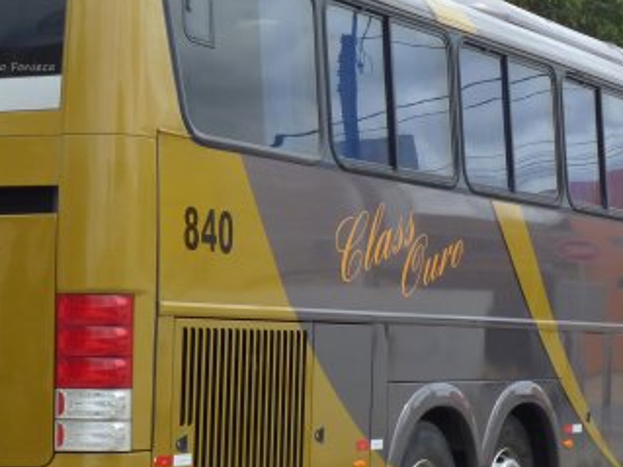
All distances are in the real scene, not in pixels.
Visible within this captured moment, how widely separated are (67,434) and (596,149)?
19.8ft

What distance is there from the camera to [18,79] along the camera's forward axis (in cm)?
811

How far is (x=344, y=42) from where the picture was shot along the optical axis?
9708 mm

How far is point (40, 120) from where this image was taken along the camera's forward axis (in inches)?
316

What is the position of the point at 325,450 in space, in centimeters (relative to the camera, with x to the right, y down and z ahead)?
(7, 110, 906)

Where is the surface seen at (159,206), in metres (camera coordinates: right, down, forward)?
(-0.68, -0.12, 8.03)

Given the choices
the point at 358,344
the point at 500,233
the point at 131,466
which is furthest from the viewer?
the point at 500,233

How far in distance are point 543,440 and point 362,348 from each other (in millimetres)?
2772

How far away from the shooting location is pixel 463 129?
1090cm

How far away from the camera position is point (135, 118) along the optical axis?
796cm

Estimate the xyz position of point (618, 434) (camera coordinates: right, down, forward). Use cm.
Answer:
(223, 146, 1301)

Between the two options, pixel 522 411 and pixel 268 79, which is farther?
pixel 522 411

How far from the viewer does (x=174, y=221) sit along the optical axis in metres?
8.13

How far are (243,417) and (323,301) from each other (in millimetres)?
940

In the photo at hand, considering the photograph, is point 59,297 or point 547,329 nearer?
point 59,297

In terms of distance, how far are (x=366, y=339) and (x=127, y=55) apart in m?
2.38

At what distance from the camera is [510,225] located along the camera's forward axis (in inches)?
447

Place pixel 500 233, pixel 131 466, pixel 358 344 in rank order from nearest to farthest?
1. pixel 131 466
2. pixel 358 344
3. pixel 500 233

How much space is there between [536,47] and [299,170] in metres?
3.44

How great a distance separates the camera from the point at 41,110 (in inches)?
316

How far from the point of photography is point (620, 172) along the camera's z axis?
1316cm

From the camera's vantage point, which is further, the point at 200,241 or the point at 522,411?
the point at 522,411

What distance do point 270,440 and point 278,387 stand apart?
28cm
